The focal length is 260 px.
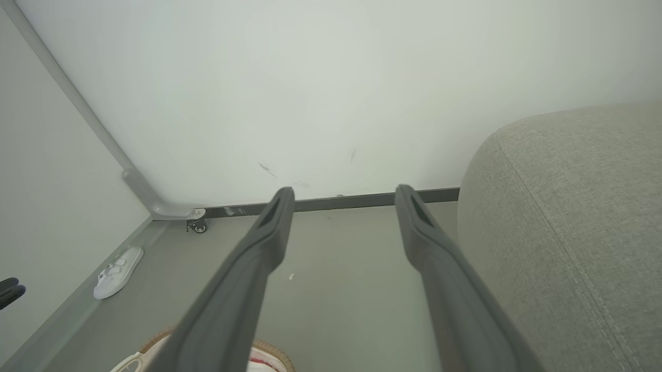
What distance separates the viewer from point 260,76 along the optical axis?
0.569 metres

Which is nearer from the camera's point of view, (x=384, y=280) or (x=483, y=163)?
(x=483, y=163)

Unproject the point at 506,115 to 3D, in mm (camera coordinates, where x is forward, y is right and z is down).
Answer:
(540, 378, -145)

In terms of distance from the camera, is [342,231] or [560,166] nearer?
[560,166]

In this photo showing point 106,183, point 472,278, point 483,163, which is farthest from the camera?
point 106,183

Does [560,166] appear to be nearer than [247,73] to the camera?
Yes

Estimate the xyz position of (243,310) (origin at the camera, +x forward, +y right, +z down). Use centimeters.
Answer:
(6.4, -2.2, 3.2)

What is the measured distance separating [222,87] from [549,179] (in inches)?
24.70

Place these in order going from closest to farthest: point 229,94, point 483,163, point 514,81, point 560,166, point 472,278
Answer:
point 472,278
point 560,166
point 483,163
point 514,81
point 229,94

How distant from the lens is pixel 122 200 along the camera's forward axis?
77.3 centimetres

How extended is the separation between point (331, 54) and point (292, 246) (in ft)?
1.615

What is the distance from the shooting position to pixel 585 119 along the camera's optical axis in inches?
11.39

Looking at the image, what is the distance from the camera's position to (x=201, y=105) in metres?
0.637

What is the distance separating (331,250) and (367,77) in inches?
16.90

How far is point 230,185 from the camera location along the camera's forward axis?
2.626 ft

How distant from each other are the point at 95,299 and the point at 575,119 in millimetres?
1116

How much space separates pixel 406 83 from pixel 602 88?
1.235 ft

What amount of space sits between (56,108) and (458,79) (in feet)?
3.171

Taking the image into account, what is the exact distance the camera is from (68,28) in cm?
55.9

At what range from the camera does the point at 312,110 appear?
603 mm

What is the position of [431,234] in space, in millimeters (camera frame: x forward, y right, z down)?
(79, 32, 16)

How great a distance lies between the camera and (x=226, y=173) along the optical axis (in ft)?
2.537

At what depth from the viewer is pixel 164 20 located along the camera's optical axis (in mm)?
523
